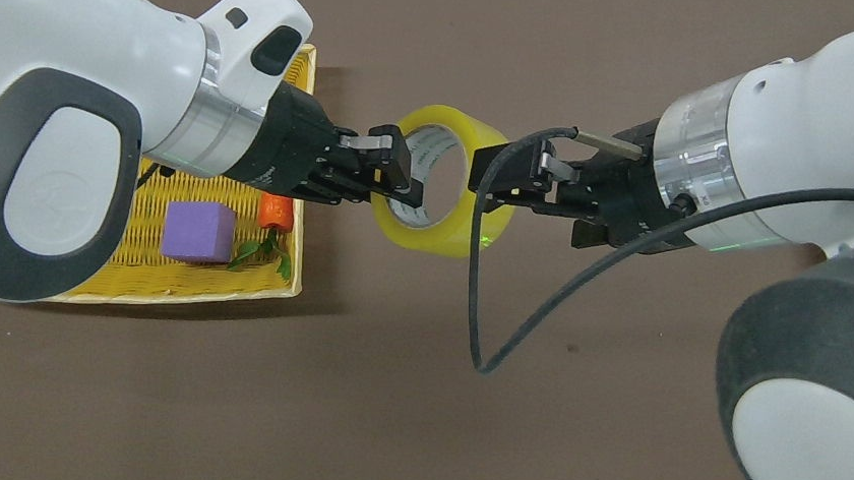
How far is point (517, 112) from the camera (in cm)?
88.9
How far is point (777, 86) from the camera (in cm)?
31.7
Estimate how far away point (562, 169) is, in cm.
42.5
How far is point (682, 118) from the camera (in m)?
0.357
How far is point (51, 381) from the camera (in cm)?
82.3
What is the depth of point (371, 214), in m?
0.867
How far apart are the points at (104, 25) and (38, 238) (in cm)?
10.9
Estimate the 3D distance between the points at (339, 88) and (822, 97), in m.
0.674
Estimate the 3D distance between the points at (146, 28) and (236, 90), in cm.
5.9
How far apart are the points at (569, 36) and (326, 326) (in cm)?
47.8
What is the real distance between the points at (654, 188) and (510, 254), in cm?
49.9
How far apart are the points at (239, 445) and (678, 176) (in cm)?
68.8
